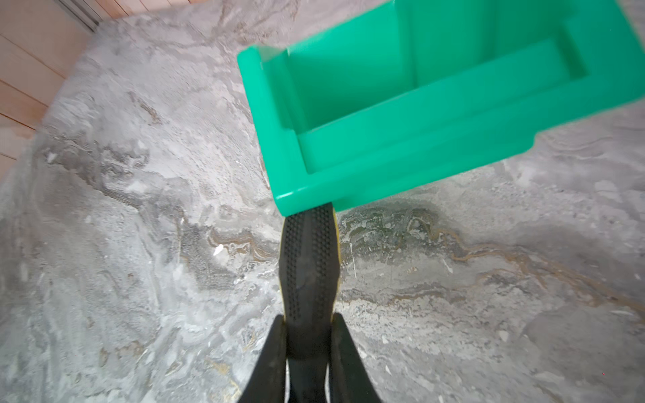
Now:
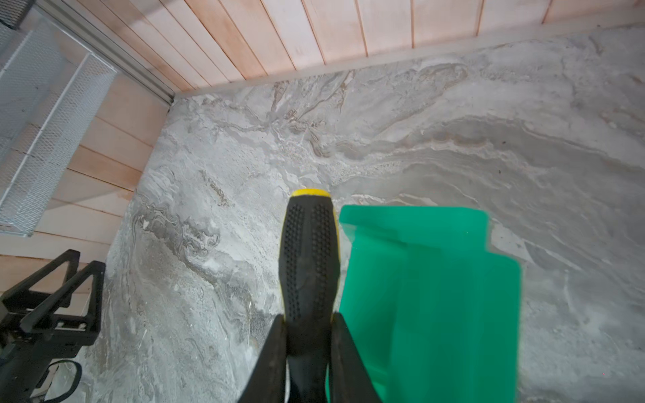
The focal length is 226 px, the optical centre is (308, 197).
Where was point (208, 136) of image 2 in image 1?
[140, 56]
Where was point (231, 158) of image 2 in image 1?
[168, 76]
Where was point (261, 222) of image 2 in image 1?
[200, 135]
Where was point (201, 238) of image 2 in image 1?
[124, 161]
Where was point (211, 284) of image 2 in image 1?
[135, 207]
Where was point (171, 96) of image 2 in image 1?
[97, 22]
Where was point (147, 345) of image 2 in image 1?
[44, 290]
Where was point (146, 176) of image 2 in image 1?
[57, 105]
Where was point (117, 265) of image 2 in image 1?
[7, 208]
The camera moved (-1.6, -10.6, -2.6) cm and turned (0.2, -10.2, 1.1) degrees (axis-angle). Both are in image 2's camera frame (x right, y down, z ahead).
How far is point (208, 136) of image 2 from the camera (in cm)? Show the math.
In image 1: (140, 56)
Lens distortion: small, but non-square pixels can throw off triangulation
Depth by eye ≈ 47.0 cm
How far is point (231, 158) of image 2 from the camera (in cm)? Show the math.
In image 1: (168, 76)
Lens distortion: small, but non-square pixels can throw off triangulation
Depth by eye ≈ 41.4 cm
